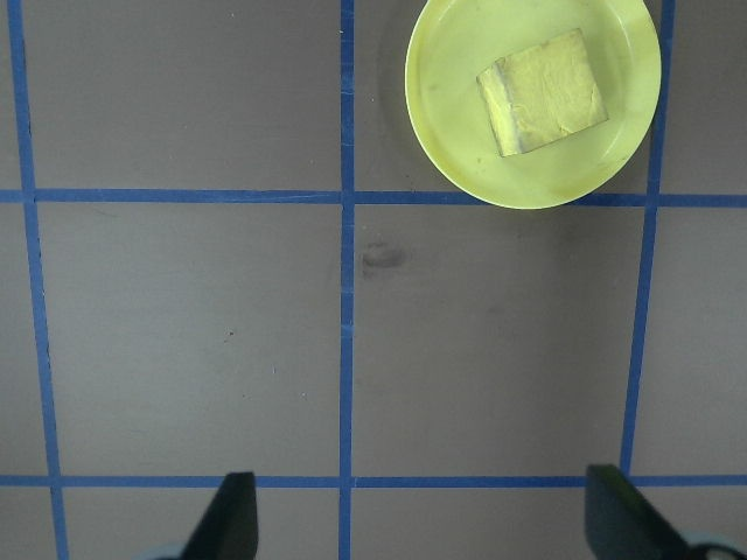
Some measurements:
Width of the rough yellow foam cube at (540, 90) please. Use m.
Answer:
0.073
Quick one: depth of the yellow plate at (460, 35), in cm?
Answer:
39.2
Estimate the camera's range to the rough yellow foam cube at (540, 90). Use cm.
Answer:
34.2
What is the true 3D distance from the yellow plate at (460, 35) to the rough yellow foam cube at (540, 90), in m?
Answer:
0.087
